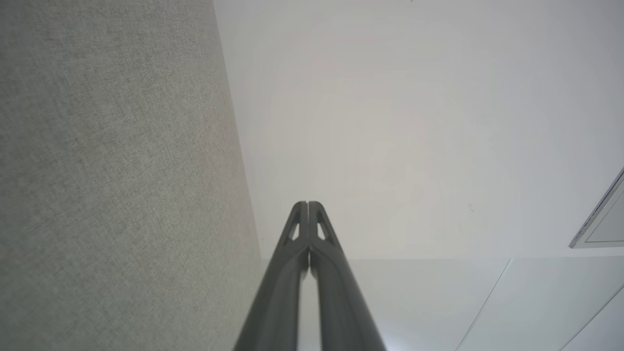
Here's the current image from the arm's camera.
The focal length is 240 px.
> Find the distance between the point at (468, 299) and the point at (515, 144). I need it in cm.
64cm.
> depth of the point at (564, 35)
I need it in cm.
40cm.
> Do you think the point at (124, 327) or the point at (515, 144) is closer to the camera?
The point at (124, 327).
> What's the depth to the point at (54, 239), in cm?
12cm.
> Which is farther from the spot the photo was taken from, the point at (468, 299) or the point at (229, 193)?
The point at (468, 299).
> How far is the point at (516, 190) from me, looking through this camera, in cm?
57cm.
